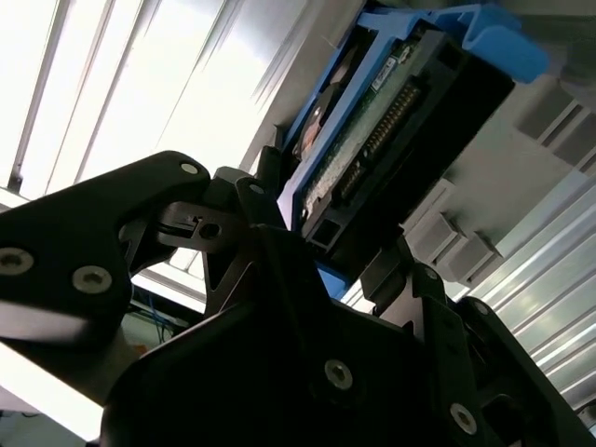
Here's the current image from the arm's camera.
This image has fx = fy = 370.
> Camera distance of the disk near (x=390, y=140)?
0.093 m
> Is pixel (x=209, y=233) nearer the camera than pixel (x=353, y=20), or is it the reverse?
pixel (x=209, y=233)
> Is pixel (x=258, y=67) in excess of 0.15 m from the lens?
yes
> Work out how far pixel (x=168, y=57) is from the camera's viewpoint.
0.223 m
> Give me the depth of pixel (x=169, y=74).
0.228 m
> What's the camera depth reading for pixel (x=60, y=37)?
0.217 m
